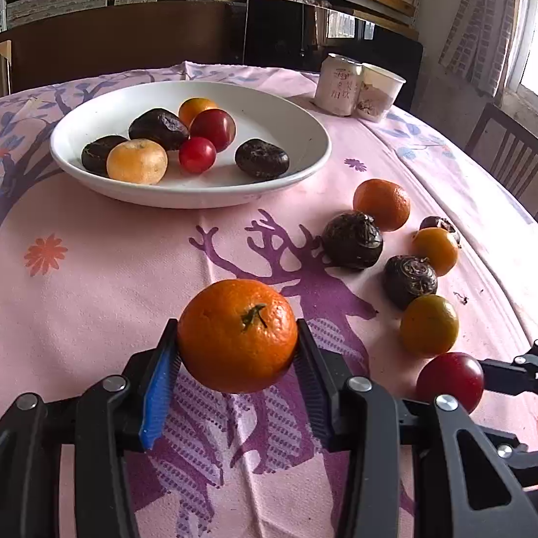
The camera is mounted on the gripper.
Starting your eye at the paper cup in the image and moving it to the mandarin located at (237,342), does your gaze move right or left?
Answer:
Left.
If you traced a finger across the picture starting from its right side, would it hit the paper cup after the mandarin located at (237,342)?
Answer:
No.
